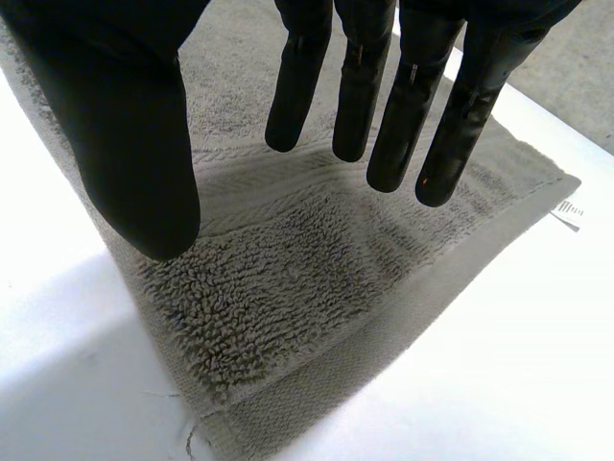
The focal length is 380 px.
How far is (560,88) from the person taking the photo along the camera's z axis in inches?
23.48

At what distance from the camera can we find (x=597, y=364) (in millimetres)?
195

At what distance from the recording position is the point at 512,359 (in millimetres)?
177

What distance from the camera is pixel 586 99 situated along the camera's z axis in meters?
0.582

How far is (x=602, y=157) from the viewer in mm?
540

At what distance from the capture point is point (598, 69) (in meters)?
0.562

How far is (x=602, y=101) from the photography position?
571 mm

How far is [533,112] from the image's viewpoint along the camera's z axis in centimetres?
56.7
